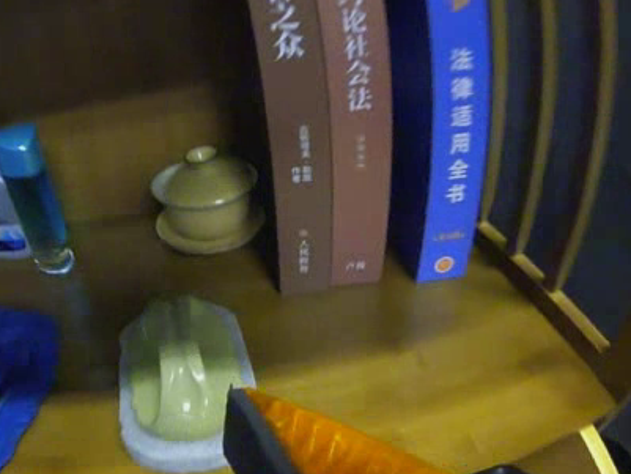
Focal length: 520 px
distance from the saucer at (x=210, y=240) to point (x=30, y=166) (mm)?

~148 millimetres

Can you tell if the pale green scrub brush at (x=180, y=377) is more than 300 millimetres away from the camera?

no

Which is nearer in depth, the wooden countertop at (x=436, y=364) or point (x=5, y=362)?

point (x=5, y=362)

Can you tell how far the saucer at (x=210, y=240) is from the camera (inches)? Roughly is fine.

~15 inches

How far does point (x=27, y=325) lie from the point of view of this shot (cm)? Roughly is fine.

~25 centimetres

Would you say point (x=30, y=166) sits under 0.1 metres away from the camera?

no

